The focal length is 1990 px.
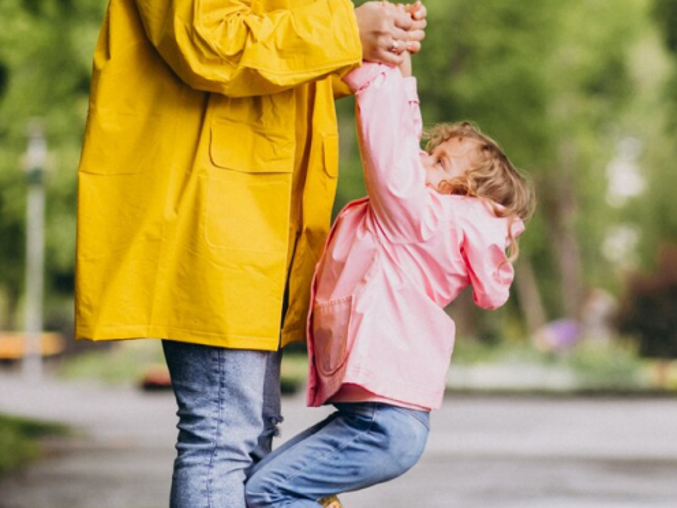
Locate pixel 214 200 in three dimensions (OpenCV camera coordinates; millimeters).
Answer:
(-271, -119, 4381)

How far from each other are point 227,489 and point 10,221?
52.8m

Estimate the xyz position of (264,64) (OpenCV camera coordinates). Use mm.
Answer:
(-161, -410, 4322)

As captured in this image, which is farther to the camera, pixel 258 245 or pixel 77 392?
pixel 77 392

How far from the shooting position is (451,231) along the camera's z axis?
4616 millimetres

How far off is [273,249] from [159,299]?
0.92 feet

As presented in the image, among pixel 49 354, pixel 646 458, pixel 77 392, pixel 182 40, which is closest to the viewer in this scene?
pixel 182 40

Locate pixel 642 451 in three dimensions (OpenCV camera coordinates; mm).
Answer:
(2857, 1856, 18619)

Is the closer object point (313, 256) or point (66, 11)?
point (313, 256)

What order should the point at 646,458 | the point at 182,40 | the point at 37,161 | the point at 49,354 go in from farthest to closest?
1. the point at 49,354
2. the point at 37,161
3. the point at 646,458
4. the point at 182,40

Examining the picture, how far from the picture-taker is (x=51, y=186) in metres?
49.3

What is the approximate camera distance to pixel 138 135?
4485 mm

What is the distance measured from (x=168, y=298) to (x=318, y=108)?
0.62 metres

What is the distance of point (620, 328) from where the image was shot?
41.1 m

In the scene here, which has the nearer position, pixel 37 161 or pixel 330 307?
pixel 330 307

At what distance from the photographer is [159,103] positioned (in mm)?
4488

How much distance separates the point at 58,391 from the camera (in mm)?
34964

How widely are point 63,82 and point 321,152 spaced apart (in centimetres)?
4128

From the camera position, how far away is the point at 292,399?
94.5ft

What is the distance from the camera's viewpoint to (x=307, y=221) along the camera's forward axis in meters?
4.69

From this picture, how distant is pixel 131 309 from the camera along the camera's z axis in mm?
4368

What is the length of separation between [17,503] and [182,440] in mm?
6981

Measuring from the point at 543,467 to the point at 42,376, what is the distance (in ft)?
100
